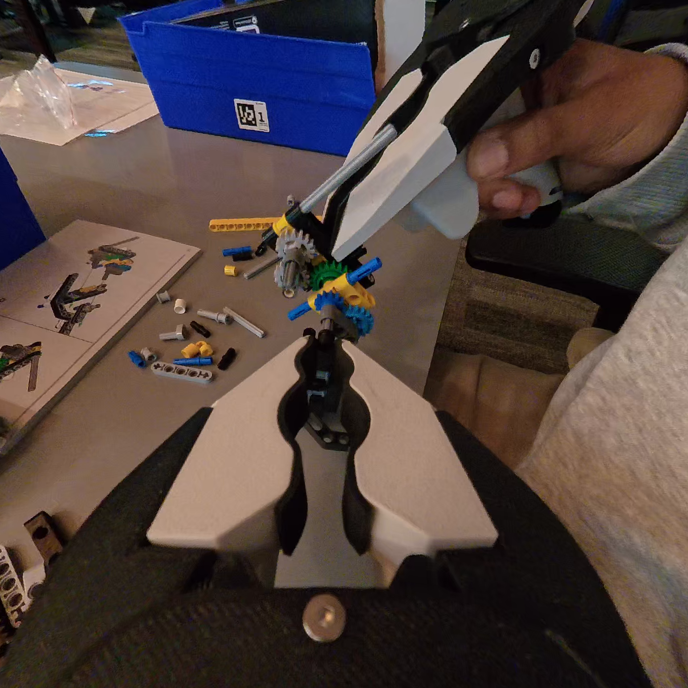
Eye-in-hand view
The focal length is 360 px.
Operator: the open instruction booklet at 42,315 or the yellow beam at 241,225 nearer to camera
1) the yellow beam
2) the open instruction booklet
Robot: 2) the open instruction booklet
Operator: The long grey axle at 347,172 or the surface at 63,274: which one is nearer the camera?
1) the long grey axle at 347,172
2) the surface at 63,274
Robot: 1) the long grey axle at 347,172
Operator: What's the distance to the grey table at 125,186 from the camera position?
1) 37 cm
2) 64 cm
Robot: 1) 37 cm
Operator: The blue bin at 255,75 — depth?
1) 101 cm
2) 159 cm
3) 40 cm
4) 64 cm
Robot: 3) 40 cm
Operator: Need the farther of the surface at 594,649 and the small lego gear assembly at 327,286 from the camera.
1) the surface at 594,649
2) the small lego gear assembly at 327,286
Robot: 2) the small lego gear assembly at 327,286
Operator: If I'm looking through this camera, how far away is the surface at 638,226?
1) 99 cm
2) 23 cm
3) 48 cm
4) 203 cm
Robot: 2) 23 cm
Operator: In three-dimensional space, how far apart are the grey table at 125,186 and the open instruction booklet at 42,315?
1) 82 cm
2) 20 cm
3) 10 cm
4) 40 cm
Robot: 2) 20 cm
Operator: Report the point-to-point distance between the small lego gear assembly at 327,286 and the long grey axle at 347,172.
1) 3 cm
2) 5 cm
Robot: 2) 5 cm
